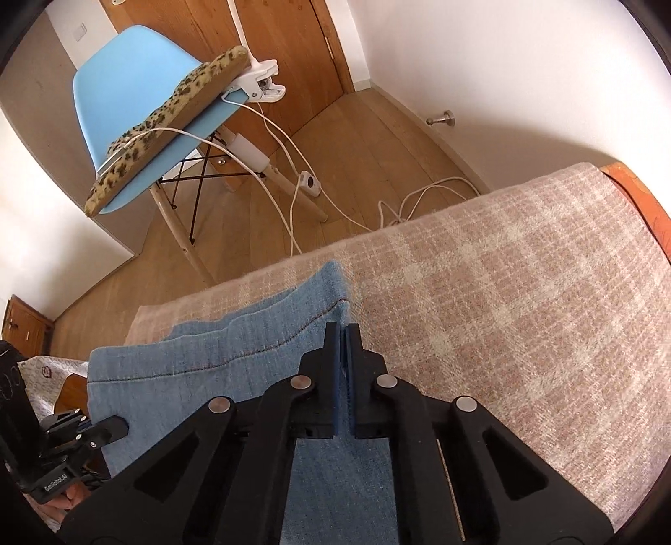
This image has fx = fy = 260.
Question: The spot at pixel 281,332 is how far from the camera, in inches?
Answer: 5.8 in.

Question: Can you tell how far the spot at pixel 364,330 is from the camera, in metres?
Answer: 0.140 m.

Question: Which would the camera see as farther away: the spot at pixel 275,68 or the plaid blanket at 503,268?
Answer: The spot at pixel 275,68.

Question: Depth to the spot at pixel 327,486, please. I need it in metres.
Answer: 0.094 m.

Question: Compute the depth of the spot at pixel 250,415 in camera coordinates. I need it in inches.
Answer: 2.6 in.

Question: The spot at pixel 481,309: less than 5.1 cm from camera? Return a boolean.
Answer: False

